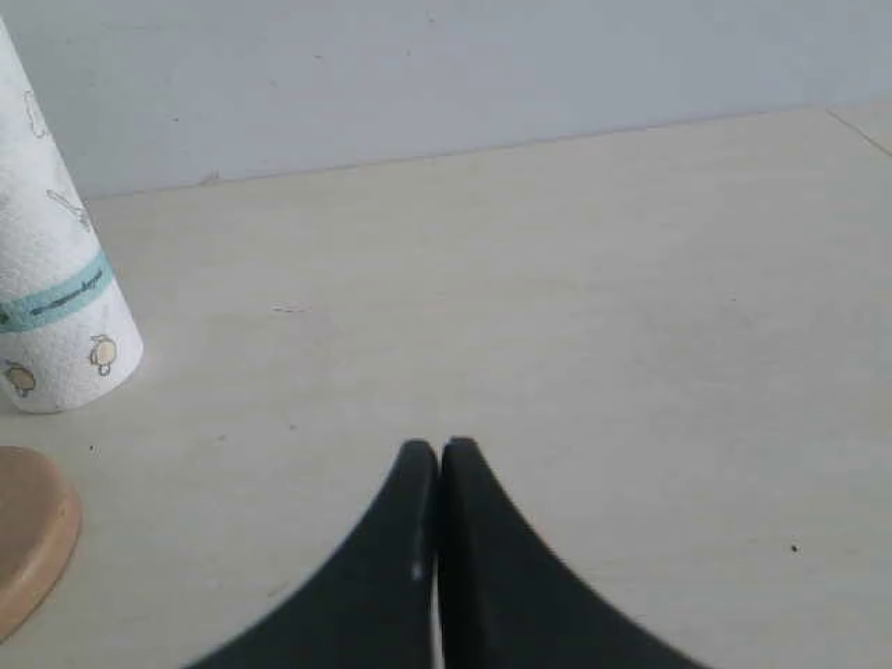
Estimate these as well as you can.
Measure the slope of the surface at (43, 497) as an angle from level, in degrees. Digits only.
1
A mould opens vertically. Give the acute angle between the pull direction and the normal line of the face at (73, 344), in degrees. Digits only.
89
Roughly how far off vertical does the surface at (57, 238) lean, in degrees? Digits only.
1
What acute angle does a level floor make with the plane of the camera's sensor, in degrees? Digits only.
53
